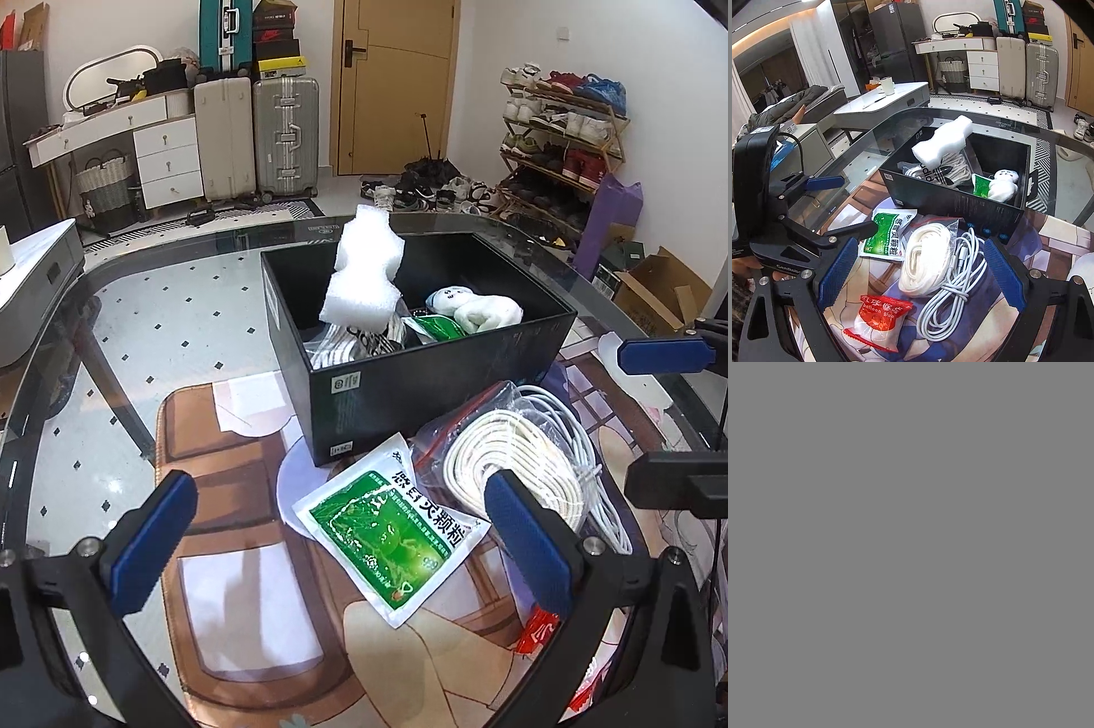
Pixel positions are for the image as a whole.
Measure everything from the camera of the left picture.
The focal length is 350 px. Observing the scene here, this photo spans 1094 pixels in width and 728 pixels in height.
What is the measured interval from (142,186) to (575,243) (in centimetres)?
218.3

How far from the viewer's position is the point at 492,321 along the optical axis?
0.711 feet

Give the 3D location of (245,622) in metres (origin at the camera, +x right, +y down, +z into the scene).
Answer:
(-0.051, 0.116, 0.116)

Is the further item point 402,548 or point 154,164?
point 154,164

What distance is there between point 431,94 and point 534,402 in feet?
8.583

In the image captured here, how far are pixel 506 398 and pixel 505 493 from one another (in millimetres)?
92

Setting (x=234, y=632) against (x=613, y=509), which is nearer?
(x=234, y=632)

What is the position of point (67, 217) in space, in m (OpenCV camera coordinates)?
(-1.788, -0.922, 1.372)

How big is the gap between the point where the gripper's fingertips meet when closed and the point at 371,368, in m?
0.040

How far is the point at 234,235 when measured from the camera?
0.411 meters

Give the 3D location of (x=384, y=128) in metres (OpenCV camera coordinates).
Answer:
(0.169, -1.649, 1.999)

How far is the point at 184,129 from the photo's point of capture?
1.260 metres

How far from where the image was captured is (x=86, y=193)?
1.272 m

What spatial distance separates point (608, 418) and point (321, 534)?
231 mm

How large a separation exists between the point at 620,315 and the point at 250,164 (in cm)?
179.8

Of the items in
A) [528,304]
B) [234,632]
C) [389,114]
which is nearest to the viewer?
[234,632]

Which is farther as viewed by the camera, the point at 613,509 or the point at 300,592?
the point at 613,509

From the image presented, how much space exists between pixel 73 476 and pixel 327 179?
232.6cm

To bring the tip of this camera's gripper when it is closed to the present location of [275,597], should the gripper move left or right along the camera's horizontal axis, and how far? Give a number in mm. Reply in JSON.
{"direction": "left", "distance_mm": 31}

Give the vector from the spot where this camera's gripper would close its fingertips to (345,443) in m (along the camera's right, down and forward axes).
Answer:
(-0.001, 0.003, 0.045)

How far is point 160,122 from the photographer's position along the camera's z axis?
1170mm

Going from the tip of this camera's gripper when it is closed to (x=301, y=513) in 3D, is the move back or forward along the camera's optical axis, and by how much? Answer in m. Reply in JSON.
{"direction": "forward", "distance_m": 0.028}

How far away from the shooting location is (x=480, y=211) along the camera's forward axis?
5.987 ft

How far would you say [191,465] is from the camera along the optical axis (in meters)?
0.171

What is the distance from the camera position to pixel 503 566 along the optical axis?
5.67 inches

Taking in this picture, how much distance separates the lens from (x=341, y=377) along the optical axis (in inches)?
5.47

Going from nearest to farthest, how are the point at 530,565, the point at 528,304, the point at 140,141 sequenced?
the point at 530,565, the point at 528,304, the point at 140,141
